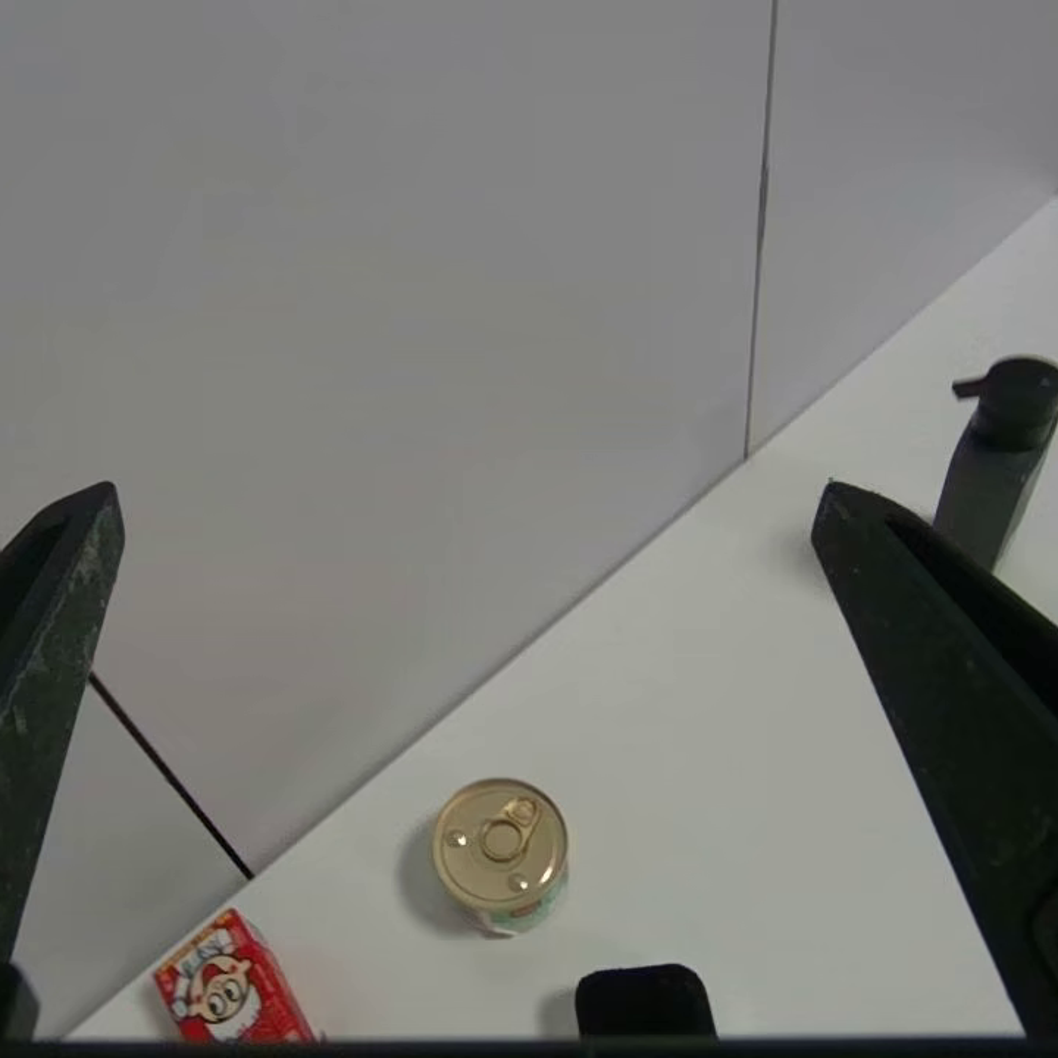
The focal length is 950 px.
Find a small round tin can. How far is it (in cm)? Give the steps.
Position in the image: (498, 835)
Edge pixels: (500, 779), (500, 935)
Size in the image = 935 − 779 = 156 px
Actual size ≈ 7.2 cm
Distance from the camera = focal length × actual size / size in the image = 950 × 7.2 / 156 = 43.8 cm
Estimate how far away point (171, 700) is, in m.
0.411
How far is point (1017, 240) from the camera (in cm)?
72.4
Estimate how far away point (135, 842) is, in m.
0.443
